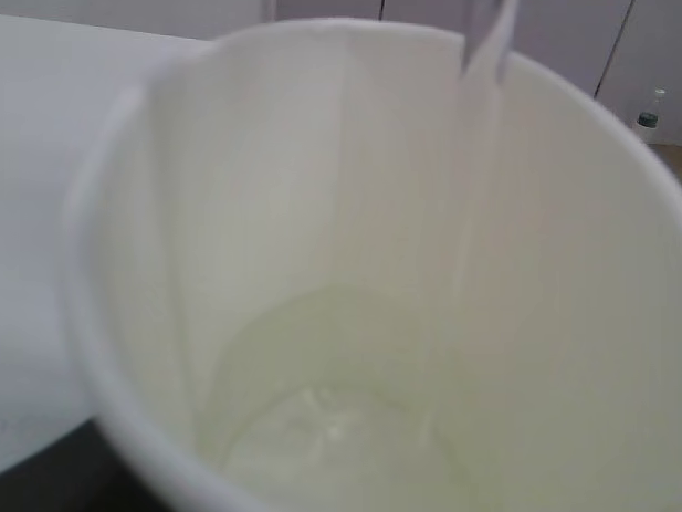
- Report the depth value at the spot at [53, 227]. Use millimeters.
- Estimated at 260 millimeters.
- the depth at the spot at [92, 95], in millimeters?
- Somewhere near 373 millimeters.
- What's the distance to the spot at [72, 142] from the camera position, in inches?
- It's roughly 12.7 inches from the lens.
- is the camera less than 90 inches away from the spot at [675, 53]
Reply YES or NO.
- YES.
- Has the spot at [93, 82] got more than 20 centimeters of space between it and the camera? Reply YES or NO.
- YES.
